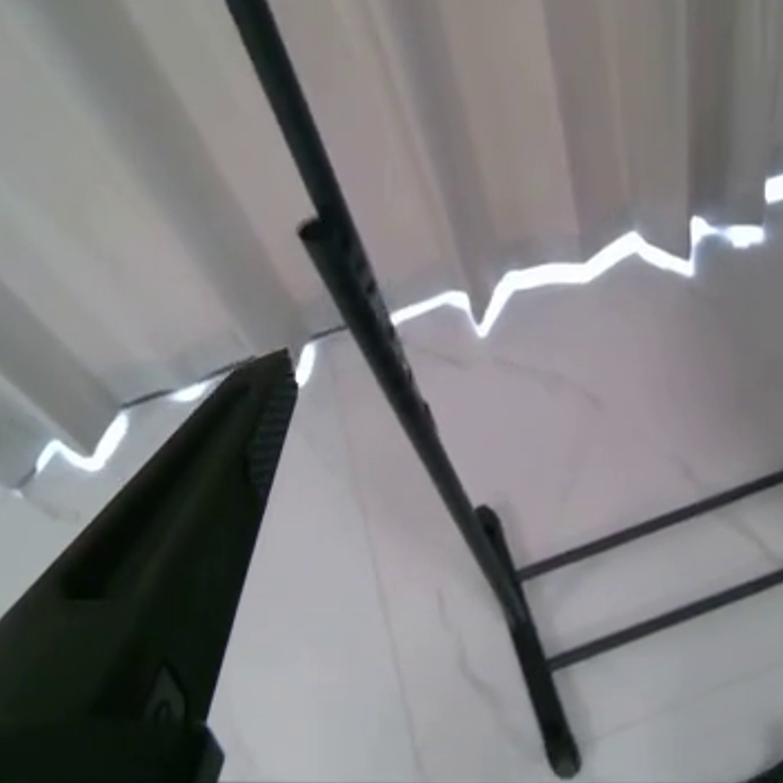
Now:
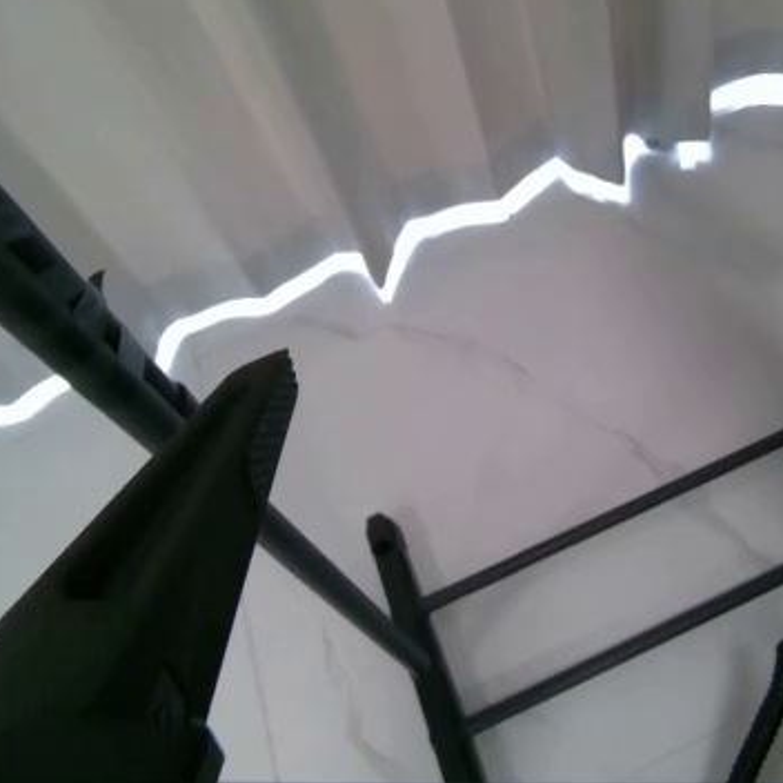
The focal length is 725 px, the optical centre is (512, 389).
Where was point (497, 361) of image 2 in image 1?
[578, 392]
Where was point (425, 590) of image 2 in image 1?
[518, 565]
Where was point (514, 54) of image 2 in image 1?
[608, 151]
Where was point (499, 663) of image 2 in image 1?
[573, 622]
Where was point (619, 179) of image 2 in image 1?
[685, 254]
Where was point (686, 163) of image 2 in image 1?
[740, 243]
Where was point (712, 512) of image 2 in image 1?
[742, 522]
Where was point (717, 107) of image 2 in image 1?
[770, 198]
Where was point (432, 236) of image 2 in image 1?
[525, 288]
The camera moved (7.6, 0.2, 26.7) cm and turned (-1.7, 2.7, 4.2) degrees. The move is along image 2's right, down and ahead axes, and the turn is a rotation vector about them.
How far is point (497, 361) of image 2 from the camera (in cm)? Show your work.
In image 1: (578, 392)
Lens distortion: small
With the camera's turn undone = (578, 392) rotated by (1.7, -2.7, -4.2) degrees = (543, 367)
Disparity in x = 543 − 497 = 46 px
Pixels from centre = 543 − 512 = 31 px
Depth = (focal length × move right − pixels from centre × move ahead) / disparity = (725 × 7.6 − 31 × 26.7) / 46 = (5510 − 827.7) / 46 = 4682.3 / 46 = 101.8 cm
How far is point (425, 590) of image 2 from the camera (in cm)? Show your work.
In image 1: (518, 565)
Lens distortion: small
With the camera's turn undone = (518, 565) rotated by (1.7, -2.7, -4.2) degrees = (496, 543)
Disparity in x = 496 − 425 = 71 px
Pixels from centre = 496 − 512 = -16 px
Depth = (focal length × move right − pixels from centre × move ahead) / disparity = (725 × 7.6 − (-16) × 26.7) / 71 = (5510 − (-427.2)) / 71 = 5937.2 / 71 = 83.6 cm
